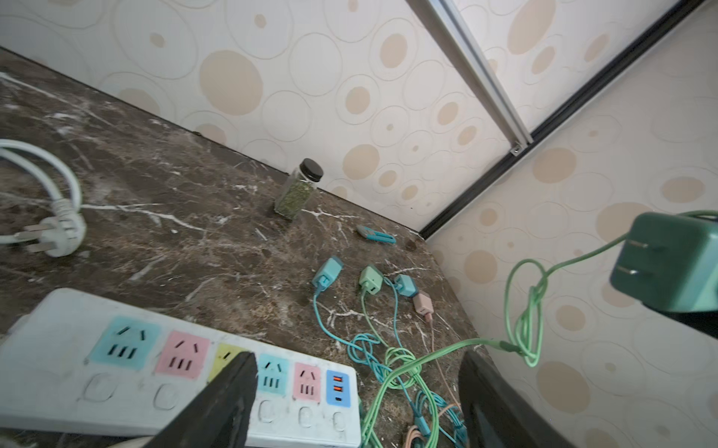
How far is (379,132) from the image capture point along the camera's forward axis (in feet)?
2.07

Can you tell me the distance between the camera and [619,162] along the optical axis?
0.64 metres

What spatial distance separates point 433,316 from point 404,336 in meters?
0.15

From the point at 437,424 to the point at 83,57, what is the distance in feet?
2.37

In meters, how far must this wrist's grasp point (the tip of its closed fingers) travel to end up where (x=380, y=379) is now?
0.29

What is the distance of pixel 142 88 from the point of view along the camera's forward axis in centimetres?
41.8

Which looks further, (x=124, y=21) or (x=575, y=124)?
(x=575, y=124)

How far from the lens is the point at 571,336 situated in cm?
62.8

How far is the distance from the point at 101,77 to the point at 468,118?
29.77 inches

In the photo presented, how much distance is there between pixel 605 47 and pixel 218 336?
1.01m

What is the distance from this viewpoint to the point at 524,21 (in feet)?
1.75

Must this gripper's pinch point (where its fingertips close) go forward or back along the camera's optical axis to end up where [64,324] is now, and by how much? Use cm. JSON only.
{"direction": "forward", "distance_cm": 9.0}

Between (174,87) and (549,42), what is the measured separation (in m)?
0.80

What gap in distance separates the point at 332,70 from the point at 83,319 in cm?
49.4

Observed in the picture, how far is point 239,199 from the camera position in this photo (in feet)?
1.40

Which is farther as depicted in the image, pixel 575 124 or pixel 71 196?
pixel 575 124

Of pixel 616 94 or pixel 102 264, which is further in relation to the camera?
pixel 616 94

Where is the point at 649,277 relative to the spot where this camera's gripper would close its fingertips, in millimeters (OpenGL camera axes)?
(163, 23, -45)

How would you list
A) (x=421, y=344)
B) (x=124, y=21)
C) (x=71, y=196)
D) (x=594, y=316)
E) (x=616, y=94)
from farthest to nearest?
(x=616, y=94) > (x=594, y=316) > (x=421, y=344) > (x=124, y=21) > (x=71, y=196)

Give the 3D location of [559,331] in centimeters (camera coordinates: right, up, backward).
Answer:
(52.6, -25.9, -64.6)

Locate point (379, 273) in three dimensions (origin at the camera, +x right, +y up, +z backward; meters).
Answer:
(0.048, -0.094, -0.514)

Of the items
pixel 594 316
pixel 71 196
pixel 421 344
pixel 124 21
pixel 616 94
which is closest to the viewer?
pixel 71 196

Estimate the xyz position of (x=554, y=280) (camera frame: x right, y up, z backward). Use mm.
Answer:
(538, -143, -677)

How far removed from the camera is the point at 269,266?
1.241 ft

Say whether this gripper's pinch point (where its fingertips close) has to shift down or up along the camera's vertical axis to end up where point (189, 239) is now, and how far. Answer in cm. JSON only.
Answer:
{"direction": "up", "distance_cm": 3.3}

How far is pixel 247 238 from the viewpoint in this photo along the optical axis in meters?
0.38

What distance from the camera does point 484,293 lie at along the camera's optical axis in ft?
2.60
